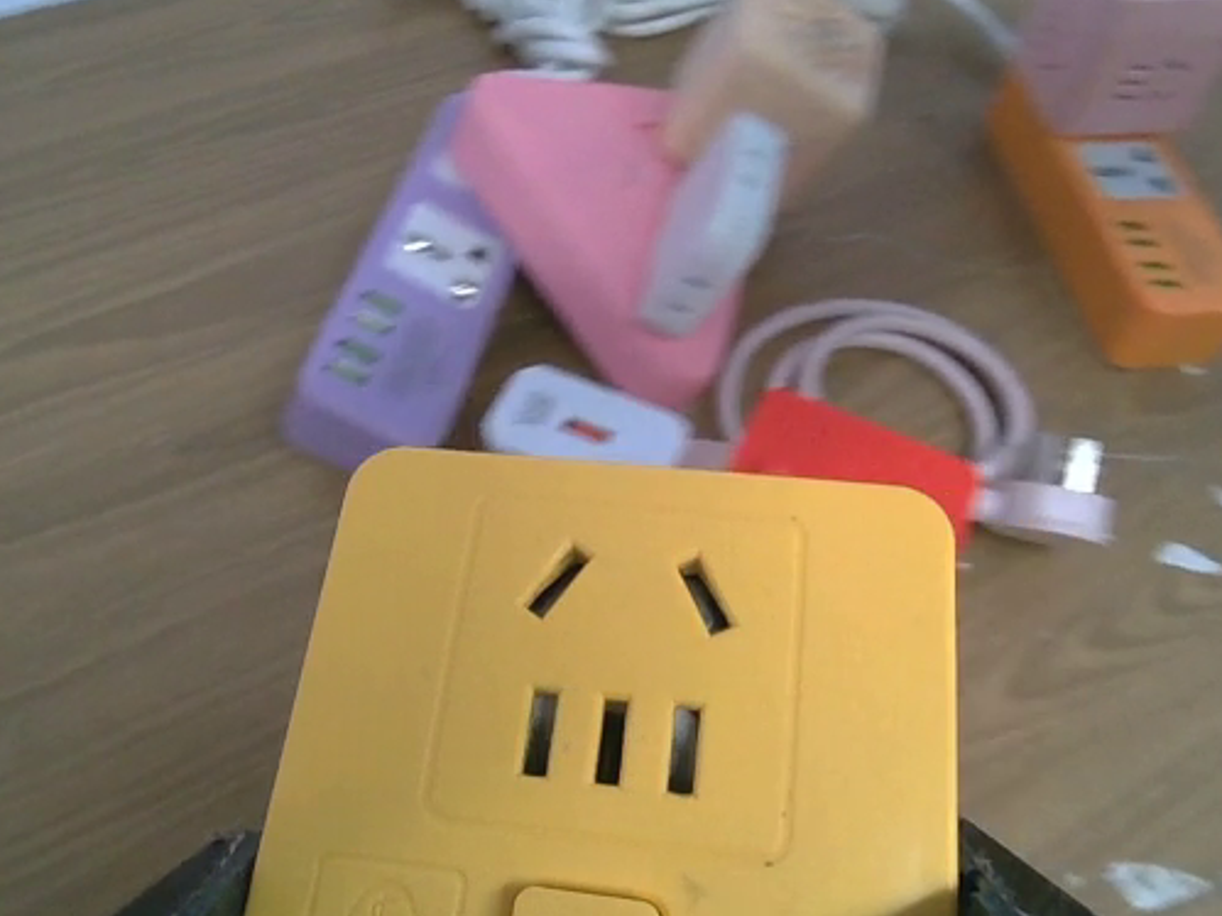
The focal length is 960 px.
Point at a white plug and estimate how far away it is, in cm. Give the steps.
Position in the image: (716, 233)
Edges: (674, 334), (760, 118)
Size in pixels = sqrt((760 - 674)^2 + (334 - 118)^2) = 232 px
Actual size: about 7.1 cm
Depth = focal length * actual size / size in pixels = 960 * 7.1 / 232 = 29.4 cm
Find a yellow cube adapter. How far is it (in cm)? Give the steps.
Position in the image: (611, 838)
Edges: (277, 784), (953, 784)
Size in pixels = 953 - 277 = 676 px
Actual size: about 5.7 cm
Depth = focal length * actual size / size in pixels = 960 * 5.7 / 676 = 8.1 cm
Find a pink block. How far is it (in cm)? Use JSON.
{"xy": [1135, 30], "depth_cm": 35.5}
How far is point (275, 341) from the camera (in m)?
0.364
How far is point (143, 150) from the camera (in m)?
0.415
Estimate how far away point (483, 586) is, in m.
0.089
